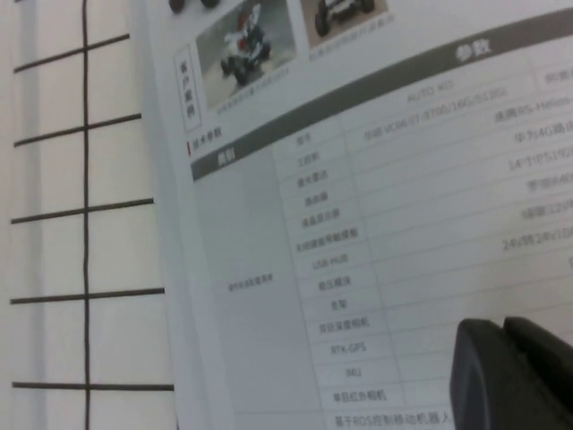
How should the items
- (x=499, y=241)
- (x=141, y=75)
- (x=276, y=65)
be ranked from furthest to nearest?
(x=141, y=75), (x=276, y=65), (x=499, y=241)

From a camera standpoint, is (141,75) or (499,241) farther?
(141,75)

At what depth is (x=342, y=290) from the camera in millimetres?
179

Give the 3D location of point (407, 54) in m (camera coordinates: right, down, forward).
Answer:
(0.040, -0.054, 0.175)

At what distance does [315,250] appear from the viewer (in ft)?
0.61

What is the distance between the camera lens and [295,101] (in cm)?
19.5

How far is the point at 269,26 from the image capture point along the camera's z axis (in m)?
0.20

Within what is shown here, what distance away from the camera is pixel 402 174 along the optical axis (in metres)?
0.17

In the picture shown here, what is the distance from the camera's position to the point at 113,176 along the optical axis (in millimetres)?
255

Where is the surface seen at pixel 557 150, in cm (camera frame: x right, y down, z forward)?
(7.9, -2.0, 15.7)

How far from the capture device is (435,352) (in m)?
0.16

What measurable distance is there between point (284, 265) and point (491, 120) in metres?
0.08

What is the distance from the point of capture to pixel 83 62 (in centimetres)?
27.2

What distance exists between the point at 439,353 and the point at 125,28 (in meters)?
0.21

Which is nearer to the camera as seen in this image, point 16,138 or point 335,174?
point 335,174

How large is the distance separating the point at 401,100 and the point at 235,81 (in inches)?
2.81

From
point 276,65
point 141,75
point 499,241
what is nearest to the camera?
point 499,241

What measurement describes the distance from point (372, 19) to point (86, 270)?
16.8cm

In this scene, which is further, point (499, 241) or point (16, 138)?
point (16, 138)

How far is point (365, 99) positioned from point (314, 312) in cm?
7.4

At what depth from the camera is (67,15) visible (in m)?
0.28

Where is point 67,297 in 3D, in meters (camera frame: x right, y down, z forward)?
(-0.102, 0.036, 0.256)
